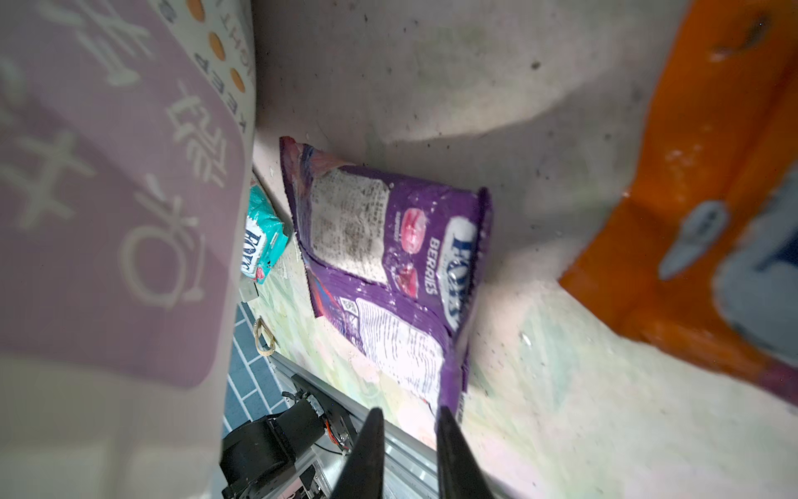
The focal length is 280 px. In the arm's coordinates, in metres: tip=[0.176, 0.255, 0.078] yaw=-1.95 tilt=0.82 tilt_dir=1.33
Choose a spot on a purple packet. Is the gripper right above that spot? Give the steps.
Purple packet: pixel (389, 259)
Going straight down, the gripper lands at: (503, 319)
Gap right in the image ≈ -0.038 m
Gap up in the image ≈ 0.029 m
Image right, in the arm's axes = (cos(yaw), sin(yaw)) = (cos(-1.95), sin(-1.95)) = (-0.370, -0.929)
Image up, in the arm's axes = (-sin(yaw), cos(yaw)) = (0.929, -0.370)
Move = gap right * image right + gap up * image up = -0.038 * (-0.370, -0.929) + 0.029 * (0.929, -0.370) = (0.041, 0.025) m
Goal = tip + move = (0.176, 0.255) + (0.041, 0.025) = (0.217, 0.280) m
Distance to move = sqrt(0.041^2 + 0.025^2) = 0.048 m
Lined up (within 0.02 m)? 0.048 >= 0.02, so no
